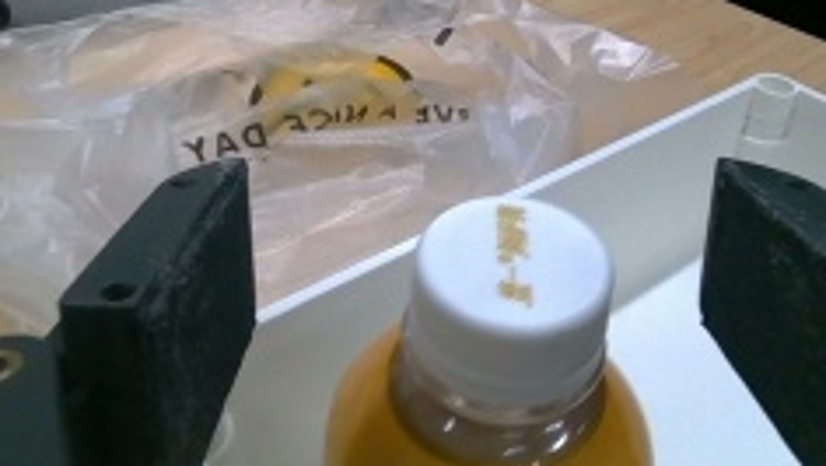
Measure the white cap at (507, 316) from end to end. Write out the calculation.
Actual span ≈ 3.3 cm
Opposite edges: (497, 404), (521, 202)
Span in pixels = √((521 − 497)² + (404 − 202)²) = 203 px
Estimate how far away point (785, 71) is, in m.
0.514
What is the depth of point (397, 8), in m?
0.397
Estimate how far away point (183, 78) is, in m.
0.373
